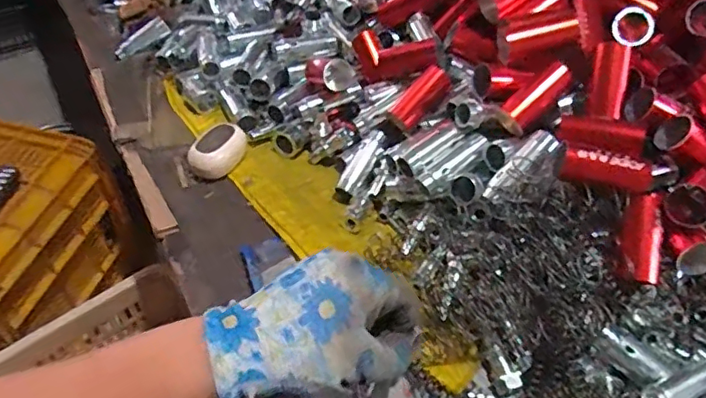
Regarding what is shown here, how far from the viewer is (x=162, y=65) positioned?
26.87 inches

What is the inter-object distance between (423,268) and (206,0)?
0.495m

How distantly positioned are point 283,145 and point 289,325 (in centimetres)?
30.0

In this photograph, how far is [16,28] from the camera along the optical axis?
1.727 metres

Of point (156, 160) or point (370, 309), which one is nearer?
point (370, 309)

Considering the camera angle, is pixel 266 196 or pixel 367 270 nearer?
pixel 367 270

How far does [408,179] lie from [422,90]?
3.58 inches

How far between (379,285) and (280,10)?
0.468 m

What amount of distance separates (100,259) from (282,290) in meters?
0.834

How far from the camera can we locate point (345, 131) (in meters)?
0.557

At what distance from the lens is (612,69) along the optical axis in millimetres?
445

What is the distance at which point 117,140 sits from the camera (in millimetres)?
588

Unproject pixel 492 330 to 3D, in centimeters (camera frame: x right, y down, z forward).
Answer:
(10.4, 9.8, 41.8)

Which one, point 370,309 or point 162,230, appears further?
point 162,230

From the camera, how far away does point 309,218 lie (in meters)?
0.517

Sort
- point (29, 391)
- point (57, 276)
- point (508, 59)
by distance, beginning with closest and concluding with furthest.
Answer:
1. point (29, 391)
2. point (508, 59)
3. point (57, 276)

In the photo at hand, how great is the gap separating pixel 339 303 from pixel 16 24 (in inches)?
72.75

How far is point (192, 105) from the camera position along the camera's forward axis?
2.063 ft

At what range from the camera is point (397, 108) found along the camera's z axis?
1.710ft

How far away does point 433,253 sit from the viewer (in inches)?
18.37

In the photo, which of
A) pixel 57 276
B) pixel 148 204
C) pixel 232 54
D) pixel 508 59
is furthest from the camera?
pixel 57 276

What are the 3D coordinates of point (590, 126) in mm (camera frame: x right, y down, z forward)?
(186, -57, 438)

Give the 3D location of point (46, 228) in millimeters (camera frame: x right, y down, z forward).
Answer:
(-469, 45, 854)
